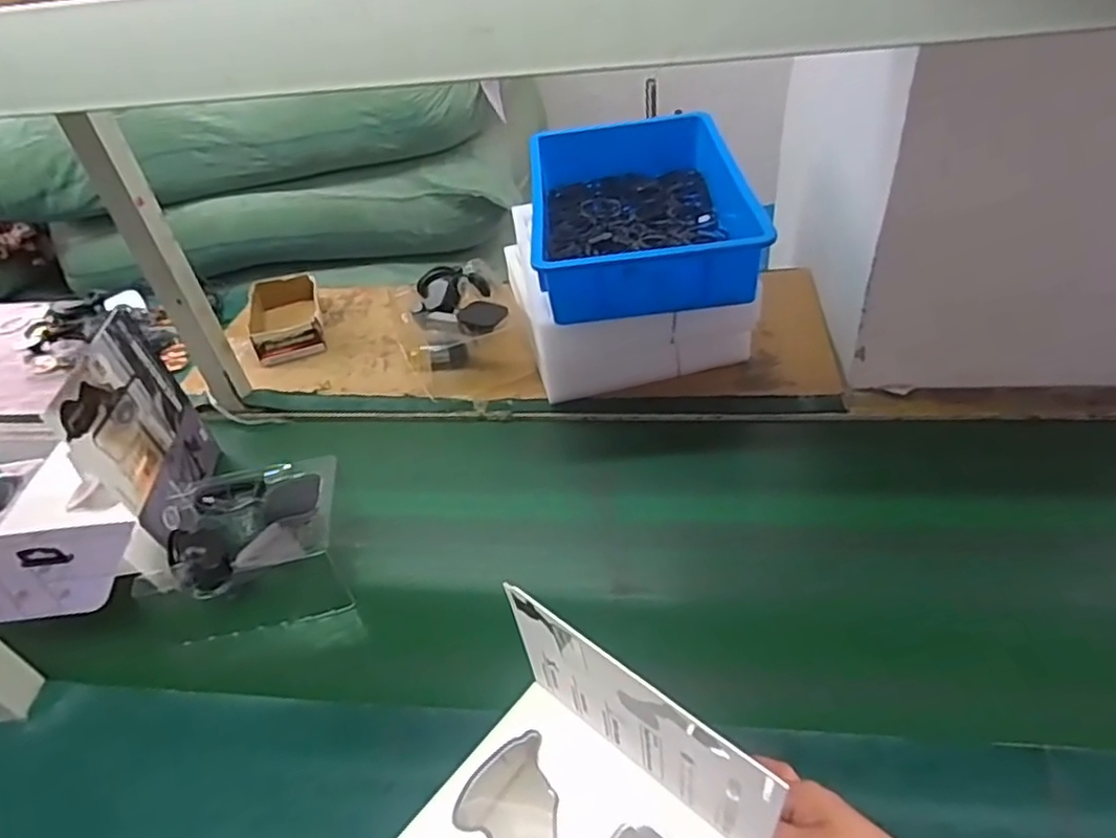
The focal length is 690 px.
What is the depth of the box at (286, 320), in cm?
111.3
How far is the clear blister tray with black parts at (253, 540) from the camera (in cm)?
74.8
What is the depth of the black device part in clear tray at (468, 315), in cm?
97.3
